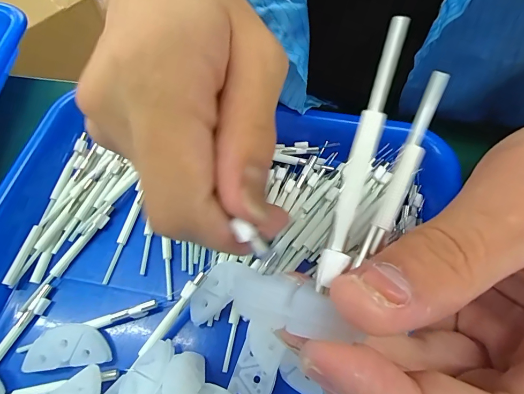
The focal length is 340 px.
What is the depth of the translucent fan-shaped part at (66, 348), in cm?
16.6
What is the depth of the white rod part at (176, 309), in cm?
16.8
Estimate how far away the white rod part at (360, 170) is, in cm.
8.1
